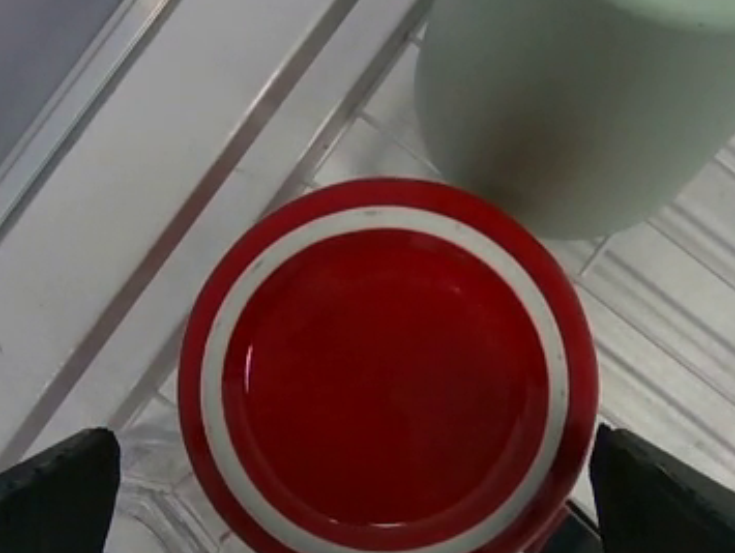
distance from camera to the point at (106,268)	29.4 cm
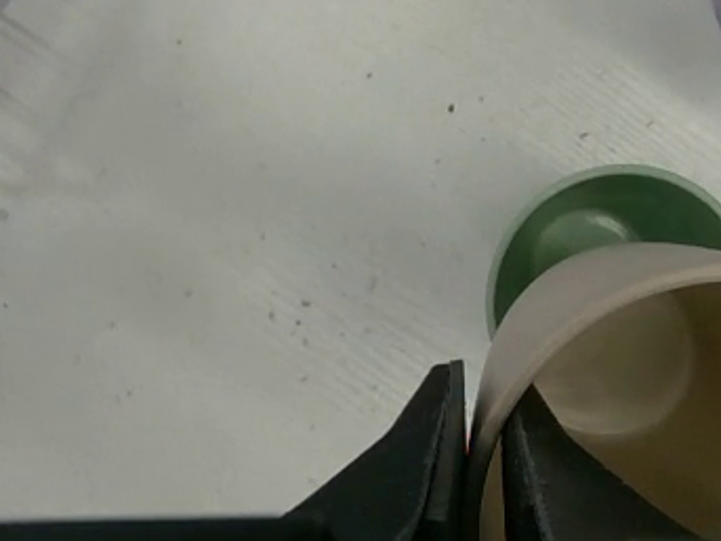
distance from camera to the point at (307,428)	36.0 cm
